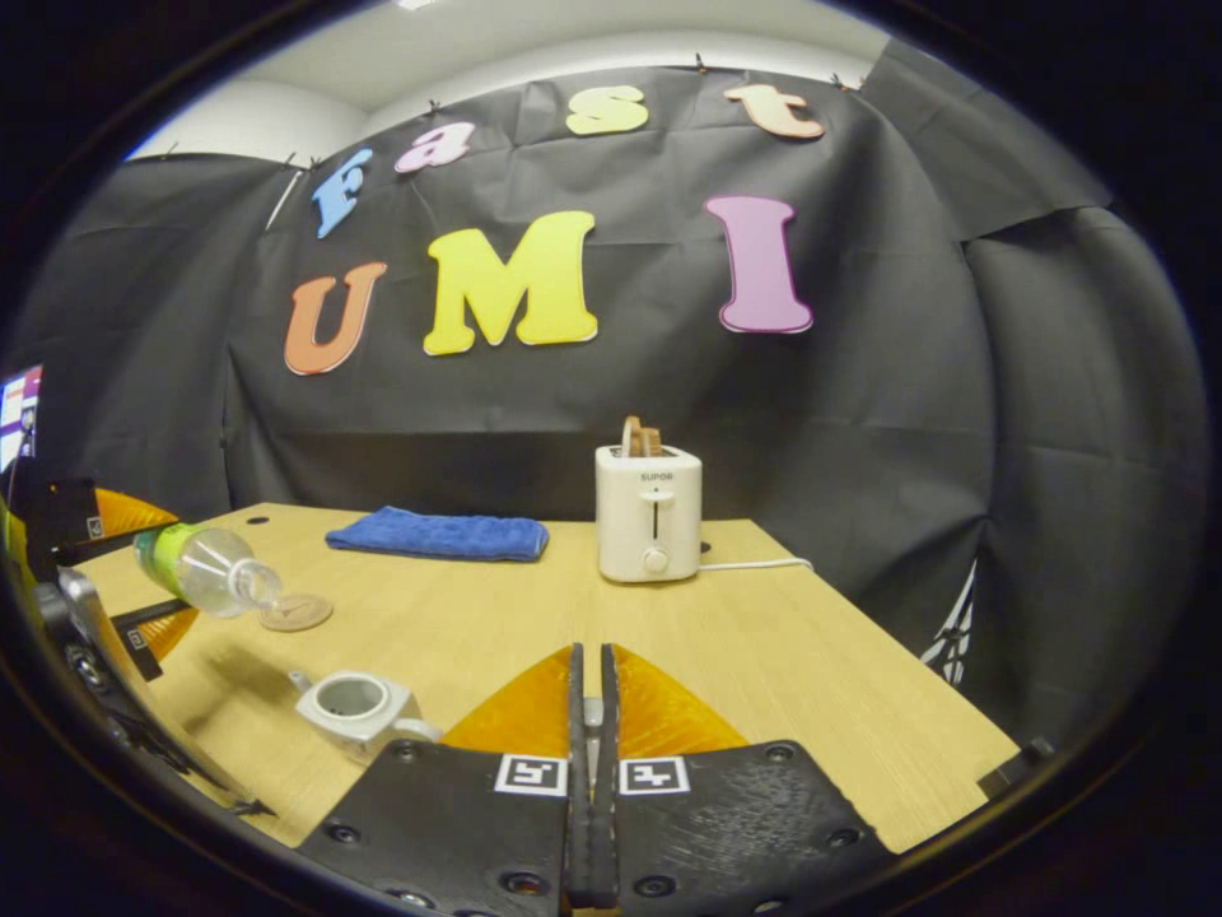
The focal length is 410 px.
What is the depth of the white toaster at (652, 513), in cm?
48.5
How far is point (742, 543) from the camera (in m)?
0.596
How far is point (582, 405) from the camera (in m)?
0.678
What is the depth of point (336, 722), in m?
0.131
